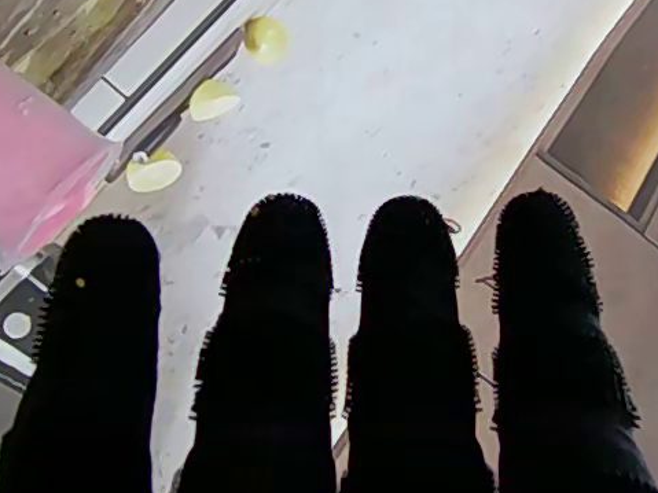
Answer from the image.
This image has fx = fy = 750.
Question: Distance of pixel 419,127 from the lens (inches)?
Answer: 28.8 in

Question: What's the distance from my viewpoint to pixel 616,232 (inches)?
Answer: 30.6 in

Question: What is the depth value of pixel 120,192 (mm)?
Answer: 679 mm

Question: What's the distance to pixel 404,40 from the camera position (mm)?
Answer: 727 mm

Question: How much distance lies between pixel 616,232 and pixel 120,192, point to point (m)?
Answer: 0.497 m

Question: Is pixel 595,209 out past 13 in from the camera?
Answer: yes

